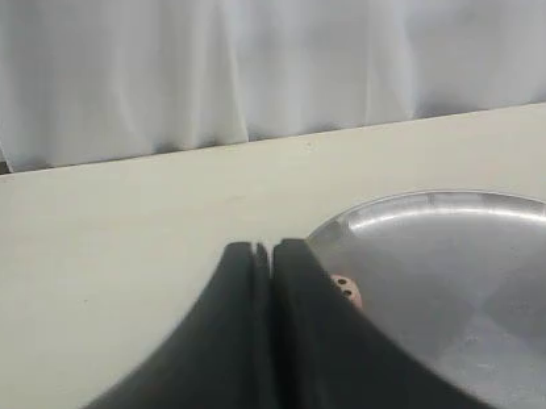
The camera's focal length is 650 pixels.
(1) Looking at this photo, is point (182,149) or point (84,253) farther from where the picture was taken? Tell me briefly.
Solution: Comparing how far point (182,149) and point (84,253) are from the camera, the farther is point (182,149).
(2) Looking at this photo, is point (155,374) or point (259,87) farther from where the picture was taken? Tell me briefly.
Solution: Comparing how far point (155,374) and point (259,87) are from the camera, the farther is point (259,87).
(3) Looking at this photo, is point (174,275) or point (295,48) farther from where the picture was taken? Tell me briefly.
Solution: Comparing how far point (174,275) and point (295,48) are from the camera, the farther is point (295,48).
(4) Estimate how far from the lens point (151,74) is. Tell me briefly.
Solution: In this image, the depth of point (151,74) is roughly 638mm.
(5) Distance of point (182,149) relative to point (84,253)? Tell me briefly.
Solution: The vector from point (84,253) to point (182,149) has a length of 193mm.
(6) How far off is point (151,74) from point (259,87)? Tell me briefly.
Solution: The distance separating point (259,87) and point (151,74) is roughly 112mm.
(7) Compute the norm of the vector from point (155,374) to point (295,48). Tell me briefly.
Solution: The direct distance between point (155,374) and point (295,48) works out to 606mm.
